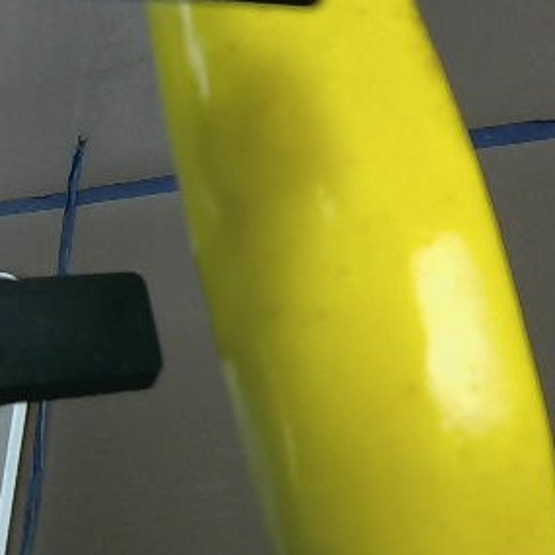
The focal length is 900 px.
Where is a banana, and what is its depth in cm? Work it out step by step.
Position in the image: (347, 246)
Edge pixels: (213, 318), (506, 260)
Apparent size = sqrt((506 - 213)^2 + (318 - 260)^2) = 299 px
Actual size ≈ 4.1 cm
Depth = focal length * actual size / apparent size = 900 * 4.1 / 299 = 12.3 cm
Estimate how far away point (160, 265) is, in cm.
49.9
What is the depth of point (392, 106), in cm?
11.9
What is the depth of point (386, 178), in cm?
11.5
